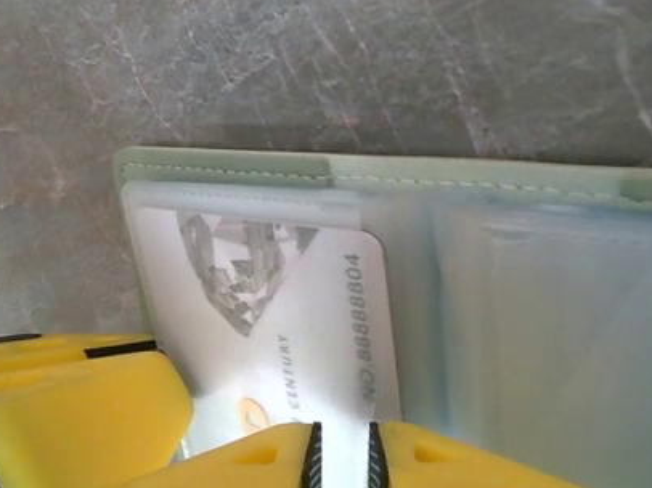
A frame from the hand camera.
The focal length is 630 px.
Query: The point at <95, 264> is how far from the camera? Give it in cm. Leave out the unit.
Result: 16.1
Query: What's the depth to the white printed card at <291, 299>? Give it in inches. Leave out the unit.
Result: 4.3
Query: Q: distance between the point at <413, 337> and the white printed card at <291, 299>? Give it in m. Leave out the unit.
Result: 0.023
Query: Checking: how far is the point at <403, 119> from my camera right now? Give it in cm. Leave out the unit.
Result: 9.0
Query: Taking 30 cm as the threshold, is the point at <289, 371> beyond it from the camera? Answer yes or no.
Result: no
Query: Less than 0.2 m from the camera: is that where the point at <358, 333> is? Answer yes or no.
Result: yes
